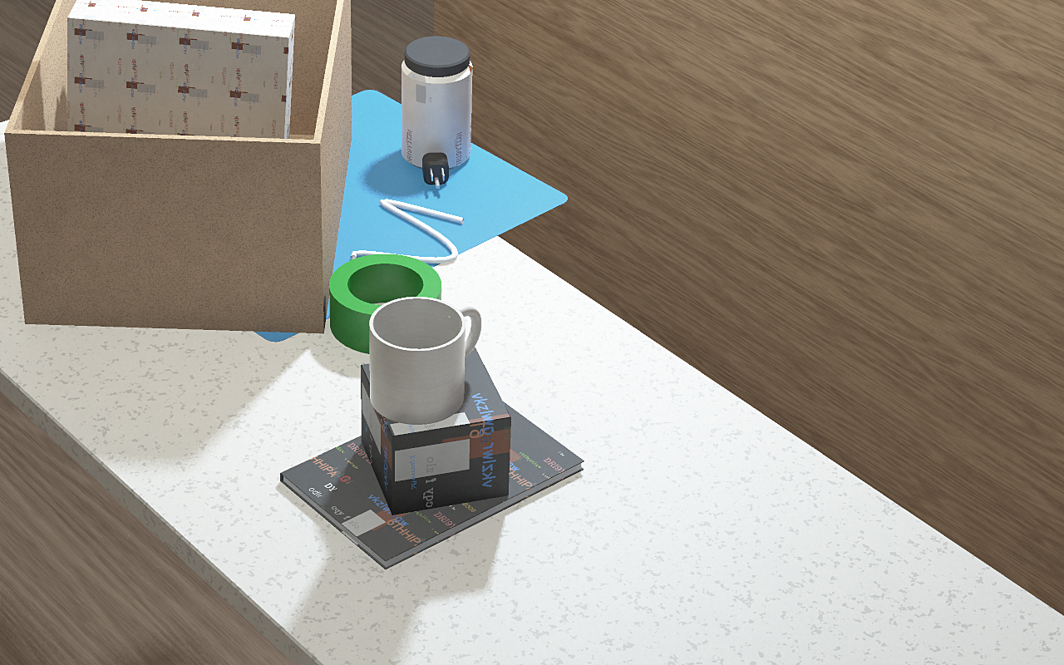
Measured from the camera, the box located at (179,70) is 229 centimetres away.
Point (94,23) lies at roughly 227 centimetres from the camera.
Point (754,93) appears at a camera distance of 262 centimetres.
When the plug located at (435,169) and the mug located at (420,358) are compared by camera distance, the farther is the plug.
Of point (513,231) and point (1005,283), the one nearer the lens is point (1005,283).
